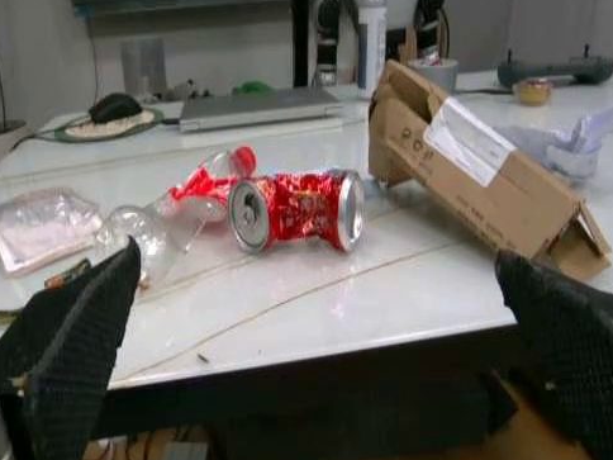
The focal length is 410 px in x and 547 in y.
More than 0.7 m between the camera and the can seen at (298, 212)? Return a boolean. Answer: False
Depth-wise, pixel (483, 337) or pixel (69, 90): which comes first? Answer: Pixel (483, 337).
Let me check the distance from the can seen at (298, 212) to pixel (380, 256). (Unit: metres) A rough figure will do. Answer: 0.08 m.
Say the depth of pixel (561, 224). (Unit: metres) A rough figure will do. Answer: 0.35 m.
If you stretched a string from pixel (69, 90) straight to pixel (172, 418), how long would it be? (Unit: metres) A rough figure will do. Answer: 2.60 m.
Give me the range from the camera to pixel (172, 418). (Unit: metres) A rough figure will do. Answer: 0.28 m.
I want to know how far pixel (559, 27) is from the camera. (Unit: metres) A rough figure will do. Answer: 1.48 m.
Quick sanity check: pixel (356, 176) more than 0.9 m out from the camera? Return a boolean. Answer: False
